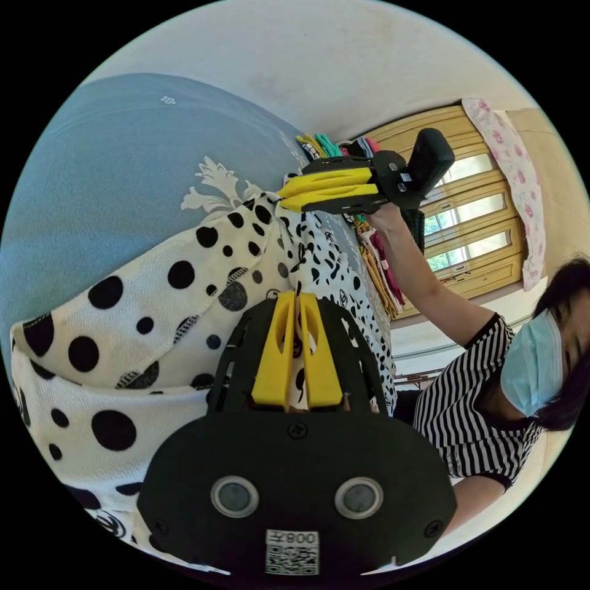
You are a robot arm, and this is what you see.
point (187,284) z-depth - 11.6 cm
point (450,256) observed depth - 147.9 cm
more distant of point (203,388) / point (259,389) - point (203,388)
